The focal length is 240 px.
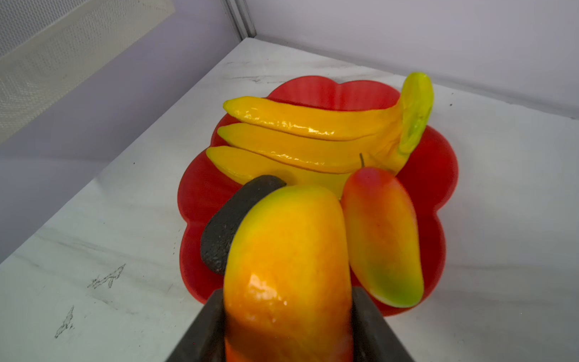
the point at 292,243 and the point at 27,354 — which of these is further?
the point at 27,354

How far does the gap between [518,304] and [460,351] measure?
54 millimetres

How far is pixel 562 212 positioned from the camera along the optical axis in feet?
0.659

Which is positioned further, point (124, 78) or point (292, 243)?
point (124, 78)

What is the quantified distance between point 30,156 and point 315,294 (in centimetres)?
49.4

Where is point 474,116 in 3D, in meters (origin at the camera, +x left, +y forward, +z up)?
(-0.202, 0.261, 0.067)

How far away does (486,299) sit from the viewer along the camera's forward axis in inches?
7.42

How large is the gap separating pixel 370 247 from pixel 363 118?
12.8cm

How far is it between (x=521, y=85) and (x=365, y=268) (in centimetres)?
29.1

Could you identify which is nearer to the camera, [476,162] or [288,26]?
[476,162]

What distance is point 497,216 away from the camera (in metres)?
0.212

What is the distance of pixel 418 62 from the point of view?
0.325m

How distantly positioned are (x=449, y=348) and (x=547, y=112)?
0.876 ft

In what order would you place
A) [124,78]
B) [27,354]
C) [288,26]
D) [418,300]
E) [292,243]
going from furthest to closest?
[288,26], [124,78], [27,354], [418,300], [292,243]

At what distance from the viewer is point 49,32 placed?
0.658ft

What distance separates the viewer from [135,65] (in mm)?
401

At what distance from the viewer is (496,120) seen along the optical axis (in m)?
0.252

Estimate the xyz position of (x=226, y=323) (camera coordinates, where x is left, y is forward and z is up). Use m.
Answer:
(0.021, 0.082, -0.044)

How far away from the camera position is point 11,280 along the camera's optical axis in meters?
0.323

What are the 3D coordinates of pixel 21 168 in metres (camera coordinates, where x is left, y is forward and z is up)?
(0.404, 0.356, 0.019)

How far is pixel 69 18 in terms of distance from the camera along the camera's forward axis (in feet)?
0.674

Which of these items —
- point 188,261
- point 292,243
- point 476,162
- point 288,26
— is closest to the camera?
point 292,243

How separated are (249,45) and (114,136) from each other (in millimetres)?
297
